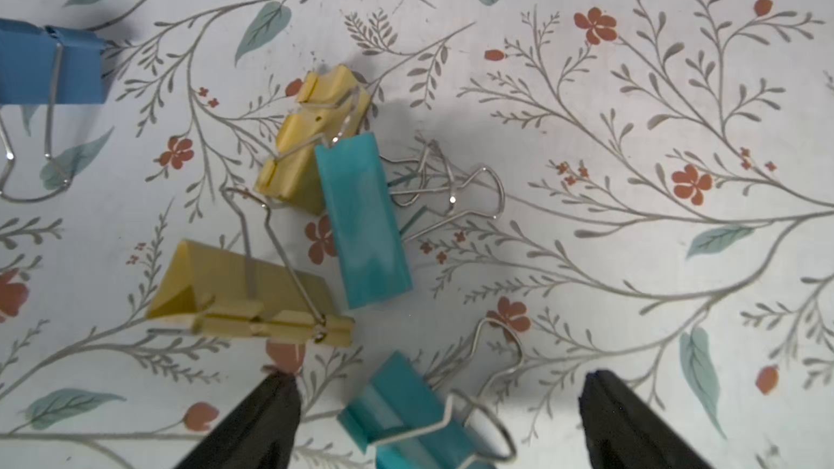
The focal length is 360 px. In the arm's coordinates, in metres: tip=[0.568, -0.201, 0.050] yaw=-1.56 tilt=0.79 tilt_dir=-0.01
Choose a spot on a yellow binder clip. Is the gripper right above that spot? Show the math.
Yellow binder clip: at (333, 96)
Spot straight below the gripper: (432, 370)
Error right in the image: about -0.036 m
Error up in the image: about 0.086 m
Image right, in the arm's axes = (cos(yaw), sin(yaw)) = (cos(-1.56), sin(-1.56)) = (0.011, -1.000)
Image up, in the arm's axes = (-sin(yaw), cos(yaw)) = (1.000, 0.011)
Move = error right * image right + error up * image up = -0.036 * (0.011, -1.000) + 0.086 * (1.000, 0.011) = (0.086, 0.037) m
Goal = tip + move = (0.568, -0.201) + (0.086, 0.037) = (0.654, -0.164) m
Length of the move = sqrt(0.086^2 + 0.037^2) = 0.094 m
Lined up (within 0.02 m)? 0.094 >= 0.02, so no
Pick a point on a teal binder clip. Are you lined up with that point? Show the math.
Teal binder clip: at (358, 194)
Spot straight below the gripper: (432, 370)
Error right in the image: about -0.024 m
Error up in the image: about 0.051 m
Image right, in the arm's axes = (cos(yaw), sin(yaw)) = (cos(-1.56), sin(-1.56)) = (0.011, -1.000)
Image up, in the arm's axes = (-sin(yaw), cos(yaw)) = (1.000, 0.011)
Move = error right * image right + error up * image up = -0.024 * (0.011, -1.000) + 0.051 * (1.000, 0.011) = (0.051, 0.025) m
Goal = tip + move = (0.568, -0.201) + (0.051, 0.025) = (0.619, -0.176) m
Length of the move = sqrt(0.051^2 + 0.025^2) = 0.057 m
Lined up (within 0.02 m)? 0.057 >= 0.02, so no
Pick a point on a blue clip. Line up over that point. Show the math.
Blue clip: at (13, 47)
Spot straight below the gripper: (432, 370)
Error right in the image: about -0.143 m
Error up in the image: about 0.099 m
Image right, in the arm's axes = (cos(yaw), sin(yaw)) = (cos(-1.56), sin(-1.56)) = (0.011, -1.000)
Image up, in the arm's axes = (-sin(yaw), cos(yaw)) = (1.000, 0.011)
Move = error right * image right + error up * image up = -0.143 * (0.011, -1.000) + 0.099 * (1.000, 0.011) = (0.097, 0.144) m
Goal = tip + move = (0.568, -0.201) + (0.097, 0.144) = (0.665, -0.057) m
Length of the move = sqrt(0.097^2 + 0.144^2) = 0.174 m
Lined up to begin with (within 0.02 m)? 0.174 >= 0.02, so no
